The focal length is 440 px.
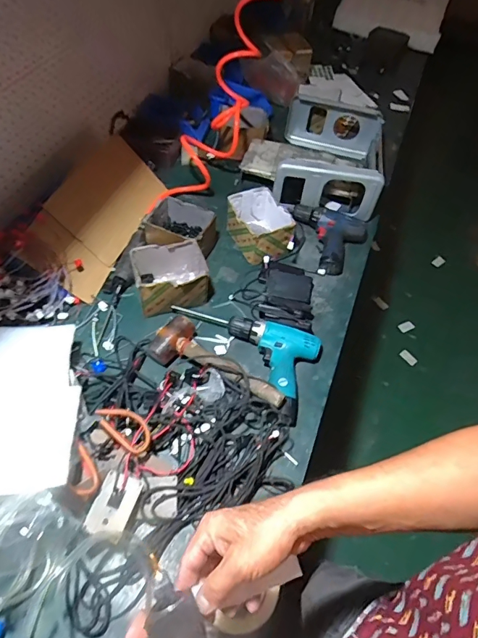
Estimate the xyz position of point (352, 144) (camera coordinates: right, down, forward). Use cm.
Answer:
(33.2, -51.0, 127.3)

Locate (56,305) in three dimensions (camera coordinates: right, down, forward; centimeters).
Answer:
(-37.1, -2.7, 88.3)

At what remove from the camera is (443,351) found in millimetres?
1880

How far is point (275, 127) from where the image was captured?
134.1cm

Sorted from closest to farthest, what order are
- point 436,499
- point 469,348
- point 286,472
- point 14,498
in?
point 436,499
point 14,498
point 286,472
point 469,348

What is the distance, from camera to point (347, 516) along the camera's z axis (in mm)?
402

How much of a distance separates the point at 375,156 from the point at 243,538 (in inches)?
43.63

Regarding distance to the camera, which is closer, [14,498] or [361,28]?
[14,498]

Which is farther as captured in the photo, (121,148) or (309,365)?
(121,148)

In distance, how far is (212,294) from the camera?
37.64 inches

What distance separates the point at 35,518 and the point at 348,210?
0.988 meters

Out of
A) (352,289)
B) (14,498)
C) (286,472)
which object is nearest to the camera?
(14,498)

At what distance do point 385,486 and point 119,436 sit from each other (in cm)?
42.6

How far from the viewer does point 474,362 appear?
1.855 m

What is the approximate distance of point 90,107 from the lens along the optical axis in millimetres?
1049

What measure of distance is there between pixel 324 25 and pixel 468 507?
1.808m

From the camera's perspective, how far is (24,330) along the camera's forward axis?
0.765 m

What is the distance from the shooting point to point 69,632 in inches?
23.35

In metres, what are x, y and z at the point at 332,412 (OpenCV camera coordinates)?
(0.365, 0.365, 1.706)

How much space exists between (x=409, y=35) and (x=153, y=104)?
3.501ft

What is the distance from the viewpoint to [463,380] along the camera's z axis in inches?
70.94

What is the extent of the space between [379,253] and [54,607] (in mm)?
1927

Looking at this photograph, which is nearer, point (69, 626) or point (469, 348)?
point (69, 626)
